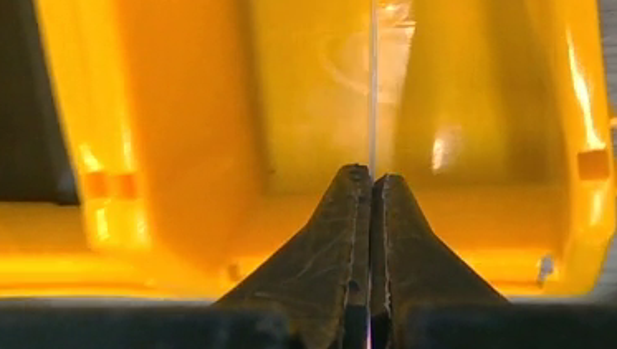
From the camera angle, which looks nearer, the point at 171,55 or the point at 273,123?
the point at 171,55

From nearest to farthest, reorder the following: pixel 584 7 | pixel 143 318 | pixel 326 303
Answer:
pixel 143 318
pixel 326 303
pixel 584 7

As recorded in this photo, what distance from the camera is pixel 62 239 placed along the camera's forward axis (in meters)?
0.253

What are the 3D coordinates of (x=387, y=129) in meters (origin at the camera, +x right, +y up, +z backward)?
(0.027, 0.015, -0.240)

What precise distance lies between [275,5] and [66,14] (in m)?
0.081

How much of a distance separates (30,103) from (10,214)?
0.042 metres

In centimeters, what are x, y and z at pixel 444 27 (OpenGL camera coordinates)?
(4.4, 4.7, -22.4)

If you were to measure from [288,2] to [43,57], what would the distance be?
9.4 cm

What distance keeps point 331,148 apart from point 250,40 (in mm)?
46

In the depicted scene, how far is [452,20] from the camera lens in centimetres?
22.2

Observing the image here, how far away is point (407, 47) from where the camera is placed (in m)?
0.229

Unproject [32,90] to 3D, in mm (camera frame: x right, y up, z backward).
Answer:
(-100, 31, -271)

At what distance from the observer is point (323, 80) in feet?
0.789

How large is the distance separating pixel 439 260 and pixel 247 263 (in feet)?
0.440

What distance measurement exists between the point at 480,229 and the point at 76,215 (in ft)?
0.477

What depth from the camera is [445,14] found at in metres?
0.222

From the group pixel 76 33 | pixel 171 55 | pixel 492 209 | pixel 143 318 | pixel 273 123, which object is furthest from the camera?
pixel 273 123

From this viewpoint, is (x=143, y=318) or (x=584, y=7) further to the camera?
(x=584, y=7)

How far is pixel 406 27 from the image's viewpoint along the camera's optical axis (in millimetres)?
227

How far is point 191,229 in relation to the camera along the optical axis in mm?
206

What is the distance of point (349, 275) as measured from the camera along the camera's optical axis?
3.54 inches

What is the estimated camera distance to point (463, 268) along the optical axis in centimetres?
9.2

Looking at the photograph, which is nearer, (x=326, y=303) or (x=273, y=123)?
(x=326, y=303)
